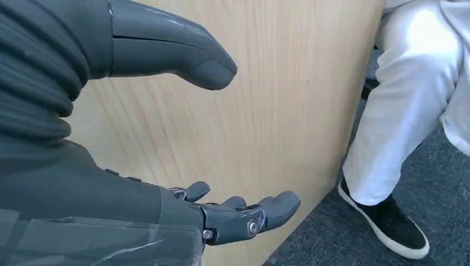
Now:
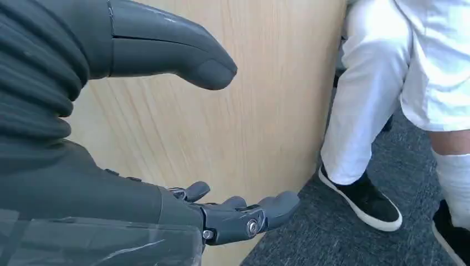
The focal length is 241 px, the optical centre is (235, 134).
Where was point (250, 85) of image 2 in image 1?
[274, 98]
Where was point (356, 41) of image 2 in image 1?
[395, 55]
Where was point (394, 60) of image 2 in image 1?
[438, 78]
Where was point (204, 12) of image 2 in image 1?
[230, 21]
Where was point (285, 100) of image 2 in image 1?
[310, 113]
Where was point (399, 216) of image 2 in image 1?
[426, 244]
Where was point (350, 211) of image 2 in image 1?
[370, 233]
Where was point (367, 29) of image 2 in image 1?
[409, 43]
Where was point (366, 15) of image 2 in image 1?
[408, 27]
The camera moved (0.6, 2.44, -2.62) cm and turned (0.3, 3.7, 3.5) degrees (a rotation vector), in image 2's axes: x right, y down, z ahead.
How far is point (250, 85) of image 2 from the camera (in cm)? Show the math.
In image 1: (274, 98)
Lens distortion: small
Without the rotation = (274, 98) rotated by (-0.3, -3.7, -3.5) degrees = (256, 98)
Shift in y = 98 − 85 = 13 px
Pixels from centre = 98 − 134 = -36 px
Depth = (focal length × move down − pixels from centre × move ahead) ÷ shift = (241 × 2.44 − (-36) × (-2.62)) ÷ 13 = (588.04 − 94.32) ÷ 13 = 493.72 ÷ 13 = 38.0 cm
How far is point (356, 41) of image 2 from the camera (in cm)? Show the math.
In image 1: (395, 55)
Lens distortion: small
Without the rotation = (395, 55) rotated by (-0.3, -3.7, -3.5) degrees = (368, 51)
Shift in x = 368 − 356 = 12 px
Pixels from centre = 368 − 235 = 133 px
Depth = (focal length × move right − pixels from centre × move ahead) ÷ shift = (241 × 0.6 − 133 × (-2.62)) ÷ 12 = (144.6 − (-348.46)) ÷ 12 = 493.06 ÷ 12 = 41.1 cm
